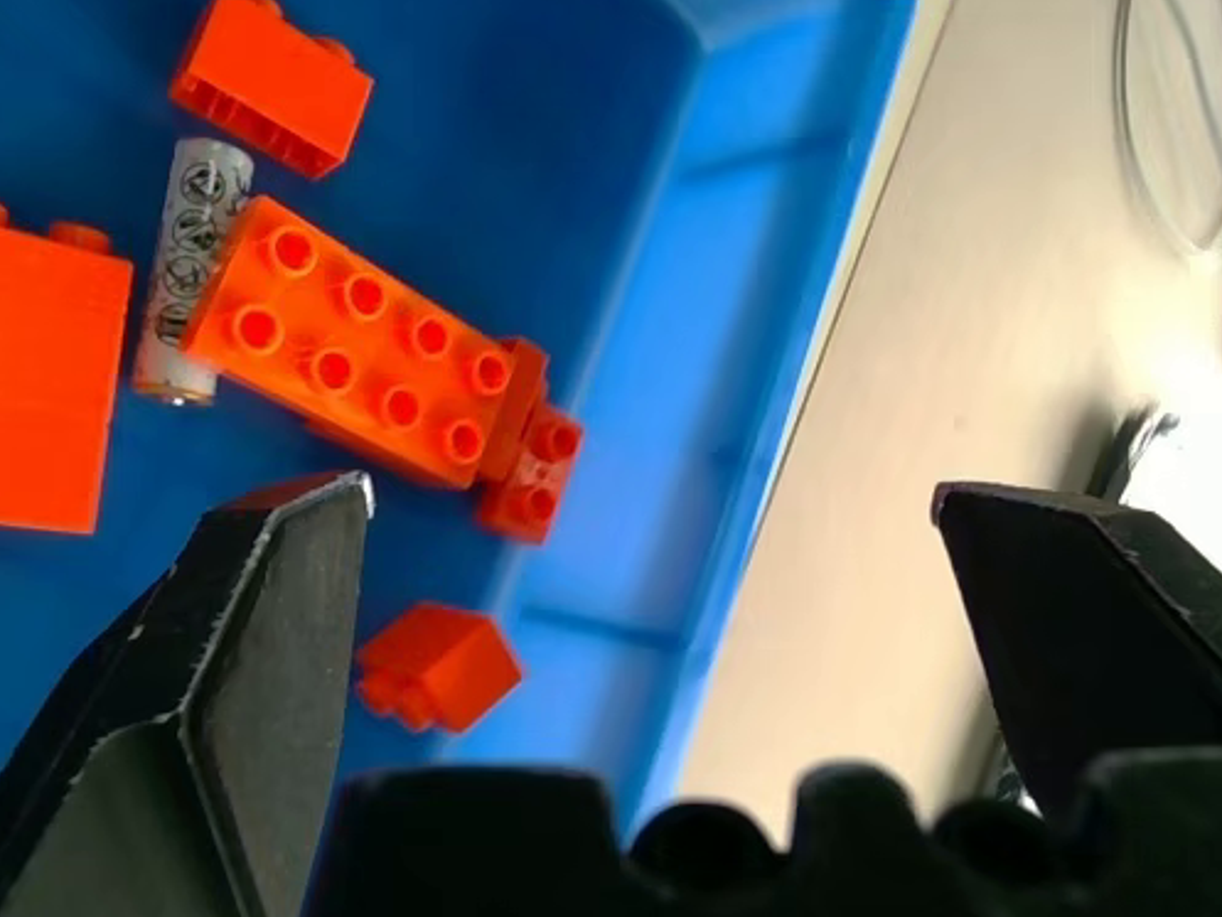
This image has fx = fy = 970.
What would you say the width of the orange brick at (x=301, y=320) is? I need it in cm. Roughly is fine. 3 centimetres
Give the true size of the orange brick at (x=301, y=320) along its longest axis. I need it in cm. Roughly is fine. 6 centimetres
